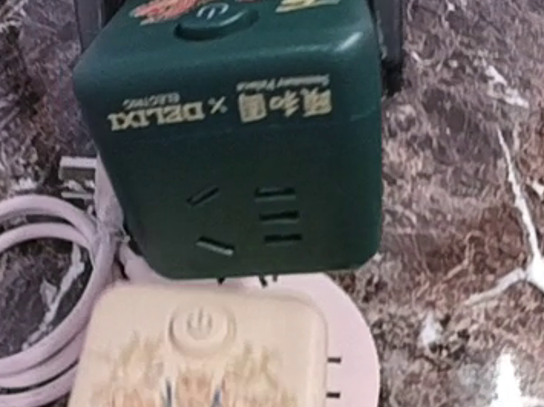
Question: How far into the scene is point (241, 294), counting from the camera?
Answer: 120 mm

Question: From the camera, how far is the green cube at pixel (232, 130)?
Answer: 89 mm

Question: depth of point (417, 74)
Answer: 327 mm

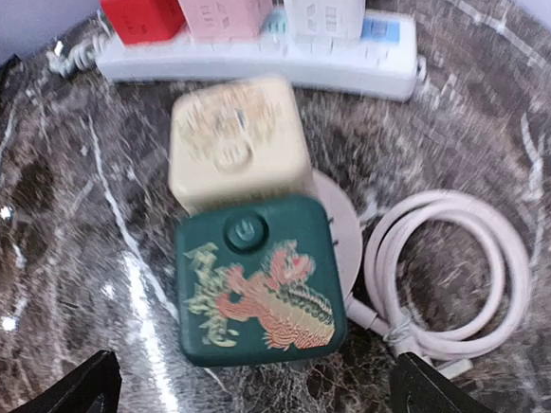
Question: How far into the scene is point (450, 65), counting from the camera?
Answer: 241 mm

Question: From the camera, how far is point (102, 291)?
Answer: 203 mm

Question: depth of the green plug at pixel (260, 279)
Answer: 102 mm

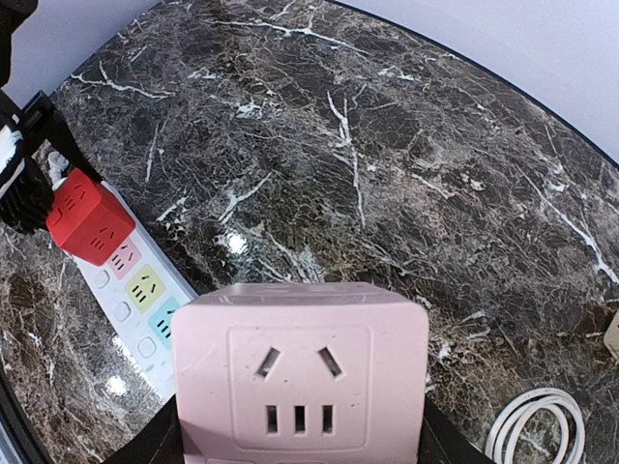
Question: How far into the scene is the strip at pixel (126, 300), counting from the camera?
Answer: 266 mm

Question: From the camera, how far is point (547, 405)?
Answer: 210 mm

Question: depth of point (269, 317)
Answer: 70 mm

